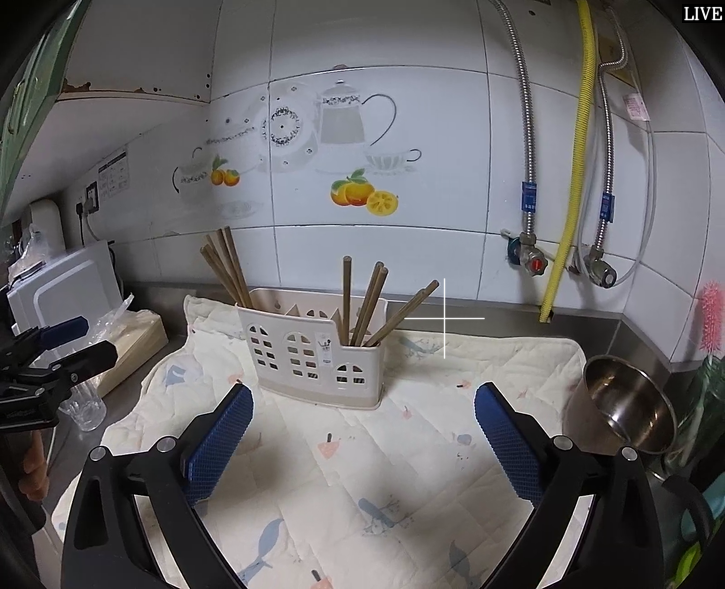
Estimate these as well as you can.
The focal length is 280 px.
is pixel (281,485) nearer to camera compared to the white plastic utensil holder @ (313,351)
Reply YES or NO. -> YES
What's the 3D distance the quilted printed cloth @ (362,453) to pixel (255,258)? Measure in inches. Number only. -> 14.1
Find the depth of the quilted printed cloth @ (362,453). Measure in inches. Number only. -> 11.9
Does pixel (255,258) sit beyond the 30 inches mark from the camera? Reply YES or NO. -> NO
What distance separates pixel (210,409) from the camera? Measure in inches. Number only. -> 13.8
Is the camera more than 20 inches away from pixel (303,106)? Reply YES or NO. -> NO
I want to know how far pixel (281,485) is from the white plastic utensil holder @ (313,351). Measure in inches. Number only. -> 6.6
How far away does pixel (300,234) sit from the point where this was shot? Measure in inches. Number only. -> 16.8
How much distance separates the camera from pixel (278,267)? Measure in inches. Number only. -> 18.1
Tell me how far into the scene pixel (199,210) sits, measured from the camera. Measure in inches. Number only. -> 17.1
